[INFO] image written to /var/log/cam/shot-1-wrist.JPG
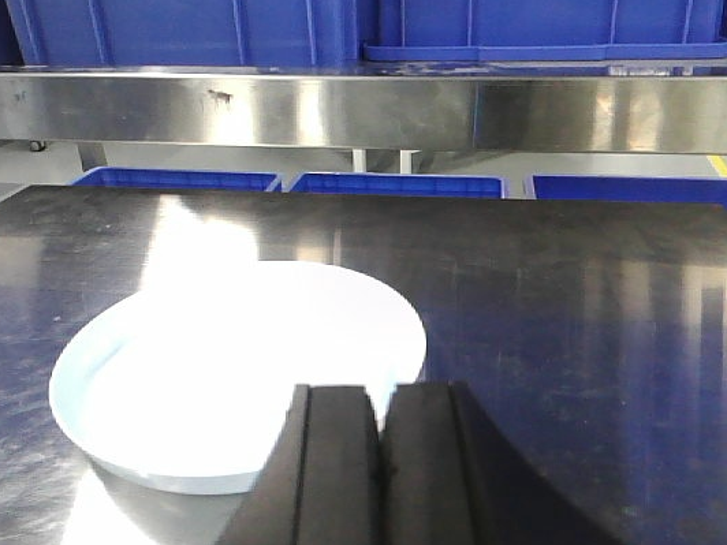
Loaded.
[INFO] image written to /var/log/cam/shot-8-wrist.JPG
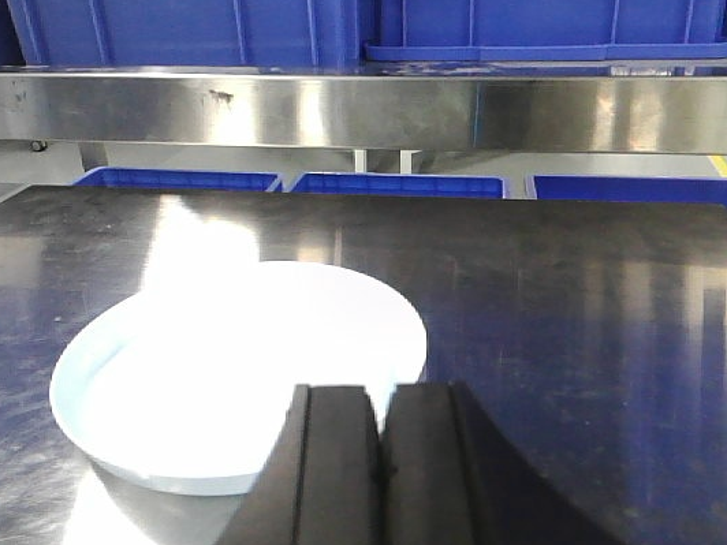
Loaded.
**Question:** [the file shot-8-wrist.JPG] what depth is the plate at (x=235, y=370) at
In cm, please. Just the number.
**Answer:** 36.9

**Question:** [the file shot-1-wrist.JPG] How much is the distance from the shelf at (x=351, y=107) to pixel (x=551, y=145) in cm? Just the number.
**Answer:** 16.2

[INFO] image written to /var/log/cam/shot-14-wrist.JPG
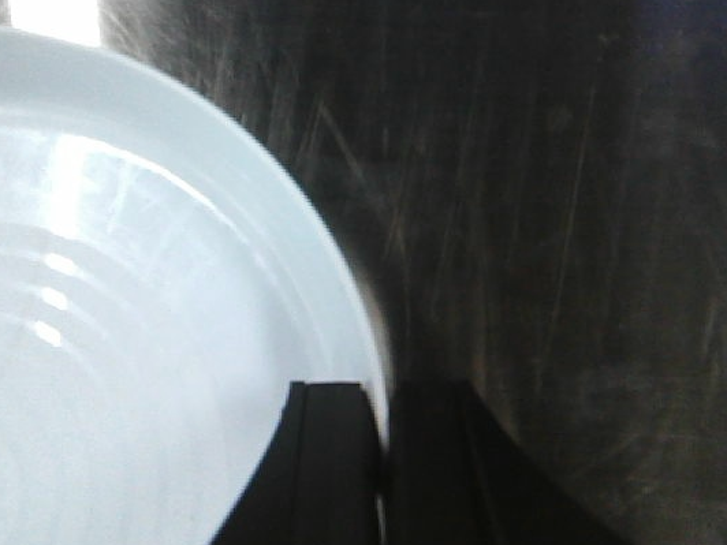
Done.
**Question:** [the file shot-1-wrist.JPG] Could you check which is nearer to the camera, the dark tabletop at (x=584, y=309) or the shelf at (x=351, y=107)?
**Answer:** dark tabletop

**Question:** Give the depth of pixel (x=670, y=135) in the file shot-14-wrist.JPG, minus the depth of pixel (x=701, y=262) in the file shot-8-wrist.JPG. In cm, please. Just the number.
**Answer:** -31.4

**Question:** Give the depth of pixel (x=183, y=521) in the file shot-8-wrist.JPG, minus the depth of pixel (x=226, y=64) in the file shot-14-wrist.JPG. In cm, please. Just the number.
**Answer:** 12.7

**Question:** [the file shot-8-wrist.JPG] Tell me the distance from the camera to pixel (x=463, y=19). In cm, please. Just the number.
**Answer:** 67.8

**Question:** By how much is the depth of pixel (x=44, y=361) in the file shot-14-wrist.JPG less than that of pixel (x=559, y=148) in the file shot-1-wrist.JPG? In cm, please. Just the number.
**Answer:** 38.1

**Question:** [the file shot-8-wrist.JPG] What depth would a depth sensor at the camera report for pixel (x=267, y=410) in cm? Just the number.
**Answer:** 34.0

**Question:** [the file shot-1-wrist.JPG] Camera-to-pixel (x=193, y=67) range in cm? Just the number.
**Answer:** 61.6

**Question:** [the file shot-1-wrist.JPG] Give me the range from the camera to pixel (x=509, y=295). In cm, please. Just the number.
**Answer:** 43.3

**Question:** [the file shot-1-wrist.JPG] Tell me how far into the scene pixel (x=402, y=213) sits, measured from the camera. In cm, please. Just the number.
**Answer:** 55.3

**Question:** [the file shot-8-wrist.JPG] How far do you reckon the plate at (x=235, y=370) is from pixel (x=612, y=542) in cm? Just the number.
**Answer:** 31.3

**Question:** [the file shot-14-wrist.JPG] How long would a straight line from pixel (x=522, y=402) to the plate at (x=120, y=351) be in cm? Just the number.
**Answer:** 8.3

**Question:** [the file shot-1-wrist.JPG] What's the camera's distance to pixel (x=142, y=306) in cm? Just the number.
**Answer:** 40.1

